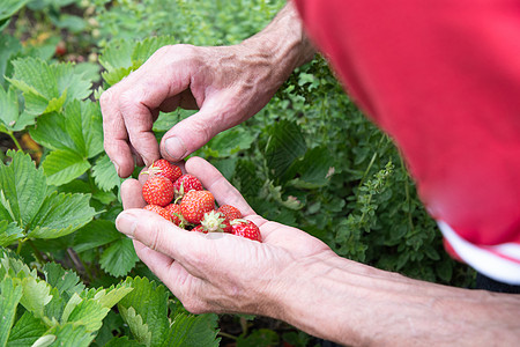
the strawberry leaf located at (64, 167) width (real): 39 mm
sensor-to-red strawberry located at (164, 170) distance: 707 mm
